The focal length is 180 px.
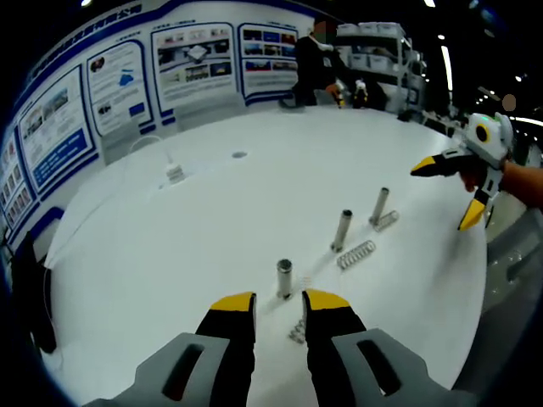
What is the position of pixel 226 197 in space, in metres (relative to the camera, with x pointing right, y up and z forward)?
(-0.083, 0.017, 0.302)

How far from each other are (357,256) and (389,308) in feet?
0.248

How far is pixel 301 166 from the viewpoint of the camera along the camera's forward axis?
379 mm

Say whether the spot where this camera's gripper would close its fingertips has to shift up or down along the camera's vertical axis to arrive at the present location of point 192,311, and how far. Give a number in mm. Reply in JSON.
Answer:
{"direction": "down", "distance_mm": 50}

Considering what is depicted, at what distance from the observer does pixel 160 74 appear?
1.168 m

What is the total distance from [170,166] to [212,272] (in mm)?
271

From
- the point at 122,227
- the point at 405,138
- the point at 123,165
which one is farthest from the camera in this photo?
the point at 405,138

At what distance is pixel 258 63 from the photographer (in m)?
1.693

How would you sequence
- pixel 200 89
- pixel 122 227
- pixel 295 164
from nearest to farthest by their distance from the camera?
pixel 122 227 < pixel 295 164 < pixel 200 89

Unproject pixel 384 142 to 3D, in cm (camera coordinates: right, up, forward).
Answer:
(39.1, 23.3, 52.7)

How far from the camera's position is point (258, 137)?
55.5cm

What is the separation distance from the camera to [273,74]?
1893mm

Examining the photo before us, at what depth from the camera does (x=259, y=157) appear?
429mm

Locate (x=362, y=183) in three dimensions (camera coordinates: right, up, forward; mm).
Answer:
(170, 47, 319)

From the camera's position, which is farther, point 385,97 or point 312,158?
point 385,97

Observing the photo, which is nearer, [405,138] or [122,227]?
[122,227]

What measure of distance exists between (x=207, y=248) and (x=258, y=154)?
29.4 centimetres

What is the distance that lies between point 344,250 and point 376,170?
0.828 feet

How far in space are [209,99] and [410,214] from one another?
1050 mm

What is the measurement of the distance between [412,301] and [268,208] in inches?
9.40

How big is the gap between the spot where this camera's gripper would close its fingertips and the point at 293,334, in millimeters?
62

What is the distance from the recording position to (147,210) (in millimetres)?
287

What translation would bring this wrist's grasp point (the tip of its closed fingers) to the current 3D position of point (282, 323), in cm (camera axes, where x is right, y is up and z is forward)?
(0.4, -5.0, 2.9)

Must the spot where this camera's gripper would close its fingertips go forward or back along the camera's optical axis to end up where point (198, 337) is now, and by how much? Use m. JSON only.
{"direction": "back", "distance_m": 0.060}

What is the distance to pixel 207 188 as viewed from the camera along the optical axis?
1.082 feet

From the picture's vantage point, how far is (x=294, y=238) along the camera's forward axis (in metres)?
0.226

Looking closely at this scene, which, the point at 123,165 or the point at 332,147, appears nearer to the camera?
the point at 332,147
